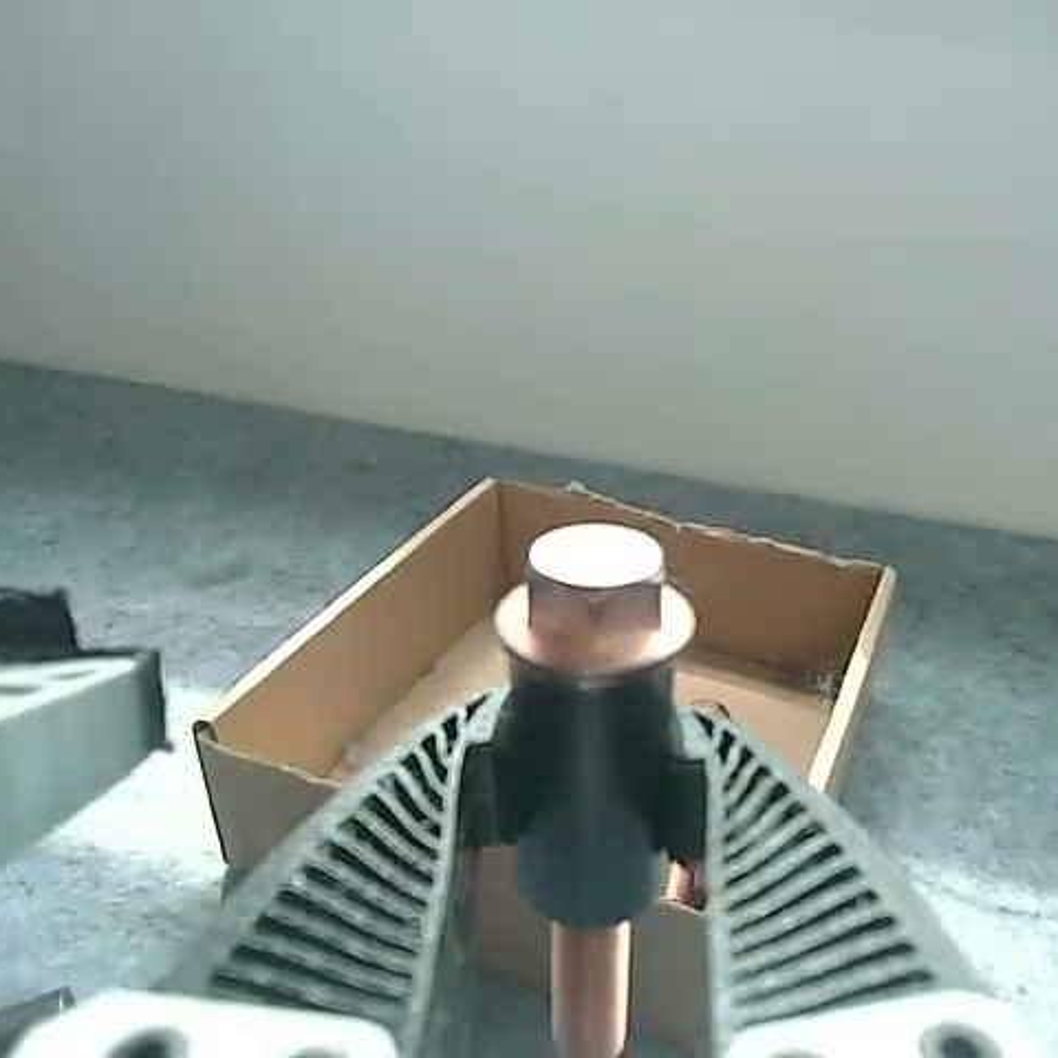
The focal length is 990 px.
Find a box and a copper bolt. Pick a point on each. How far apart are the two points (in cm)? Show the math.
Box: at (400, 649), depth ≈ 32.8 cm
Copper bolt: at (587, 957), depth ≈ 12.7 cm
Offset across the image ≈ 7.6 cm
Depth offset = 32.8 − 12.7 = 20.1 cm
Straight-line distance = √(offset across the image² + depth offset²) = √(7.6² + 20.1²) = 21.5 cm
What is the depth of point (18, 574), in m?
0.396
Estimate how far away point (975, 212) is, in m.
0.396
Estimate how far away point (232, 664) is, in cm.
35.1
